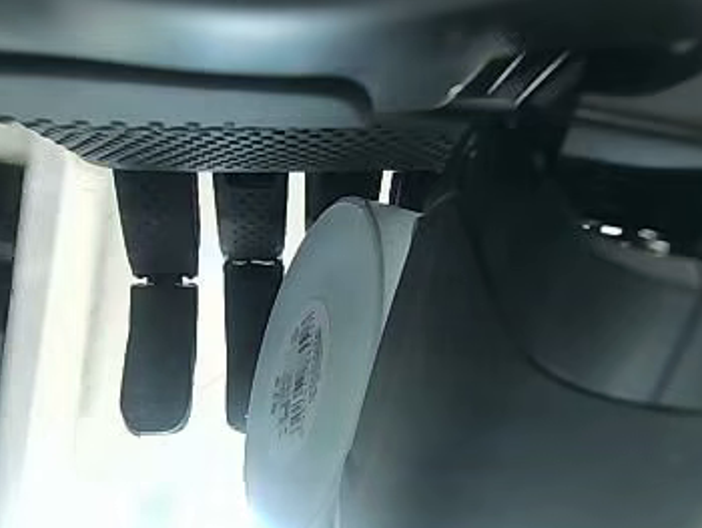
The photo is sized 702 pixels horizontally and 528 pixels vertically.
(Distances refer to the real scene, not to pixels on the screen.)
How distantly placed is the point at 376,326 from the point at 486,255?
0.098 ft

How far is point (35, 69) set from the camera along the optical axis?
59 mm

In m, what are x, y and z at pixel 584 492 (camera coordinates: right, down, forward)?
(0.024, 0.024, 0.065)

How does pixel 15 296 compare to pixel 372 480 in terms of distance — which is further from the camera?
pixel 15 296

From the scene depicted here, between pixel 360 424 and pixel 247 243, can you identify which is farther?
pixel 247 243

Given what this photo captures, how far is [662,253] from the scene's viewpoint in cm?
5.8

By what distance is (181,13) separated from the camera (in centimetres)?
5.3

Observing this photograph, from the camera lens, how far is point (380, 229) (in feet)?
0.329

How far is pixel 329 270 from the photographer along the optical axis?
0.111 metres

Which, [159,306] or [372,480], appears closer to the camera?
[372,480]

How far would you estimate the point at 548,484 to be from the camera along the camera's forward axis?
0.211 feet

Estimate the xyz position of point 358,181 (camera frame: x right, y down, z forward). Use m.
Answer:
(0.002, -0.020, 0.147)

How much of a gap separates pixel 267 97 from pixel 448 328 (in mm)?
31

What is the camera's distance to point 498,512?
0.066 m

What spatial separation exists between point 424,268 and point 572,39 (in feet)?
0.089

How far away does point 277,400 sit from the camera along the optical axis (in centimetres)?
12.4

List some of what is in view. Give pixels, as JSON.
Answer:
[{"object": "finely textured black band", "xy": [231, 137]}]
